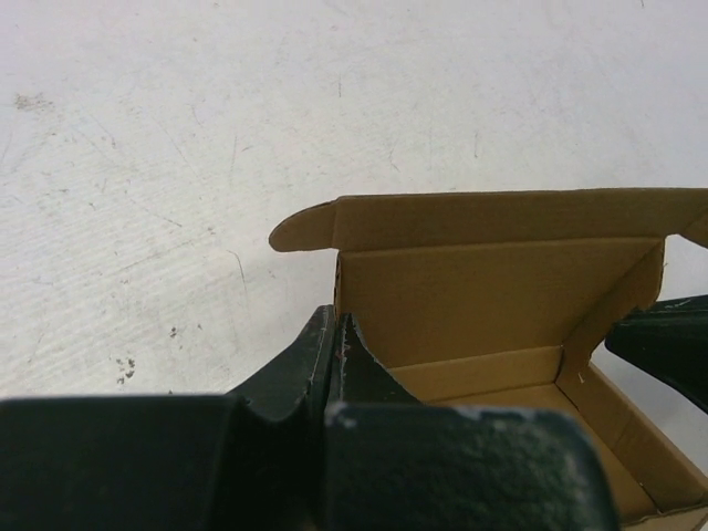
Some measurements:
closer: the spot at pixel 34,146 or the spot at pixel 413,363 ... spot at pixel 413,363
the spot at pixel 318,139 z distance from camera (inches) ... 11
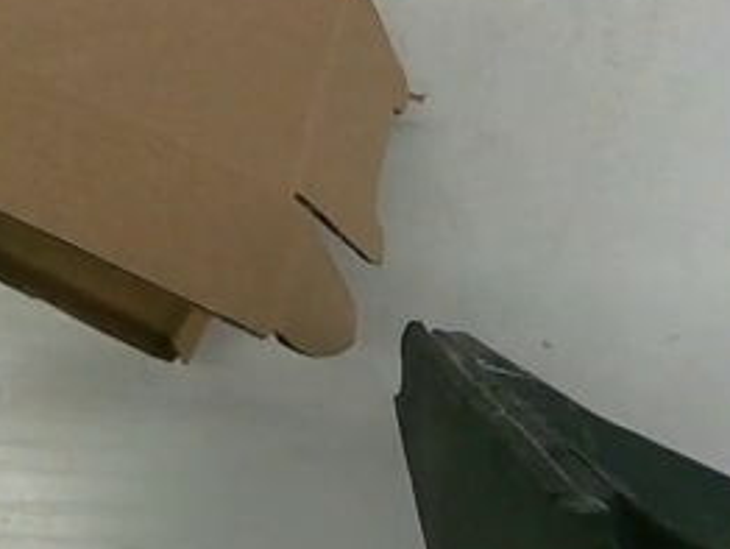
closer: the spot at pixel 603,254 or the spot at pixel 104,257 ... spot at pixel 104,257
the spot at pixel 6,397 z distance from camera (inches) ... 9
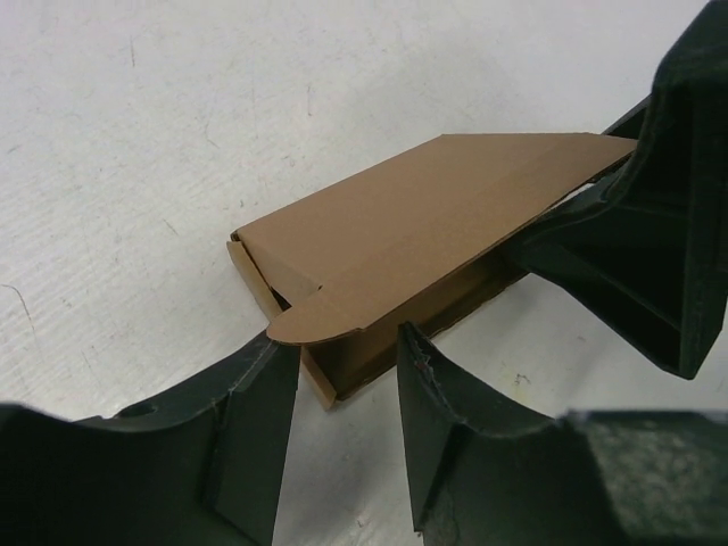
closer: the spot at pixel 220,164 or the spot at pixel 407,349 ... spot at pixel 407,349
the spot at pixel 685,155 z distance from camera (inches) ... 4
